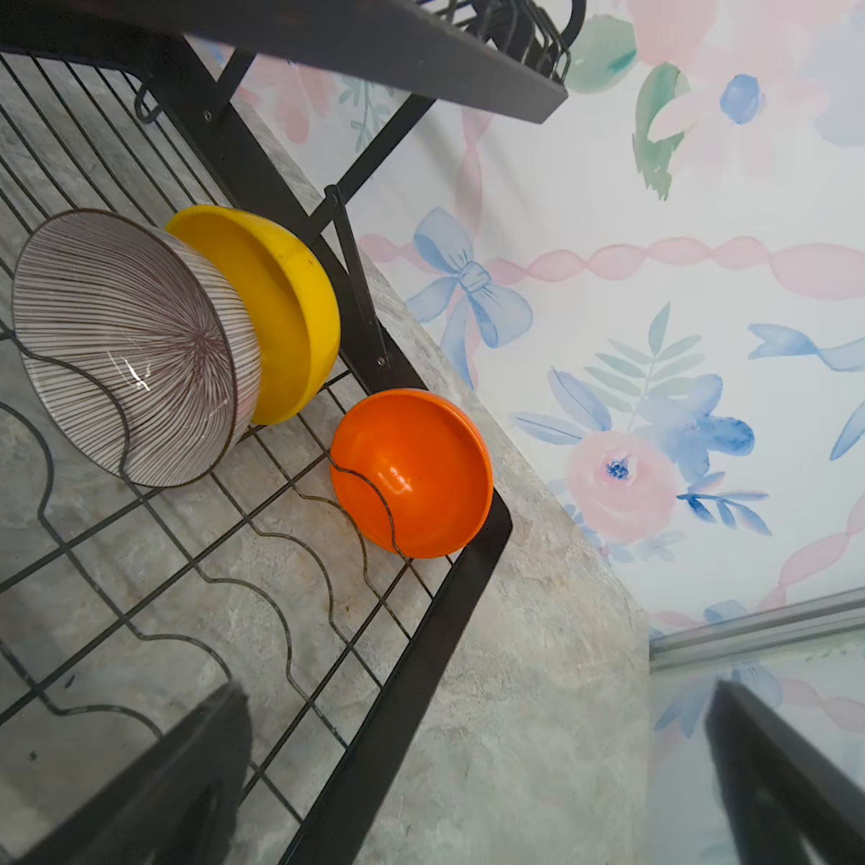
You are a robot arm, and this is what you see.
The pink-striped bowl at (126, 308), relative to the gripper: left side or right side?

Pretty sure it's left.

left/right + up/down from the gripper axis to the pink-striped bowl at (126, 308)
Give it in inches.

The gripper should go 6.8 inches left and 1.3 inches up.

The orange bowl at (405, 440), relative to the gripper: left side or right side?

Pretty sure it's left.

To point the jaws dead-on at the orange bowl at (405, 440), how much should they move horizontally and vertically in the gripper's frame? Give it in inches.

Aligning the claw with the orange bowl at (405, 440) in the tool frame takes 1.9 inches left and 2.4 inches down.

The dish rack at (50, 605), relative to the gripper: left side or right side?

Pretty sure it's left.

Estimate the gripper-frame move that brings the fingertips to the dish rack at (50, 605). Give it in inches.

The hand-frame displacement from the fingertips to the dish rack at (50, 605) is 7.3 inches left, 2.7 inches down and 3.8 inches forward.

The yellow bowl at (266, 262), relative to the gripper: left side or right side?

Pretty sure it's left.

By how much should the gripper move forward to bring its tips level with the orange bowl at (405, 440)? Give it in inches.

Roughly 8.9 inches ahead of the tips.

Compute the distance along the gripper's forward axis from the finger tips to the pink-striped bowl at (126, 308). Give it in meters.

0.181 meters from the fingertips.

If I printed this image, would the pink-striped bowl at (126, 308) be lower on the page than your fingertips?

No.

